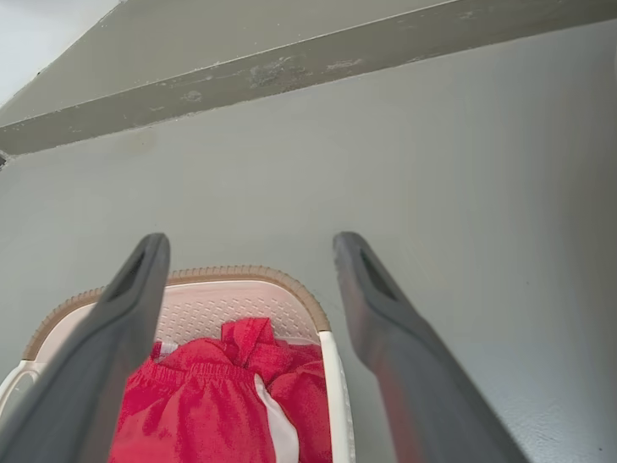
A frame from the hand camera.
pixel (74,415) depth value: 2.3 in
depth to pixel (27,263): 22.6 in
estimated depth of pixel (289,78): 21.5 in
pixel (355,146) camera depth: 19.6 in
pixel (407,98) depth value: 19.9 in
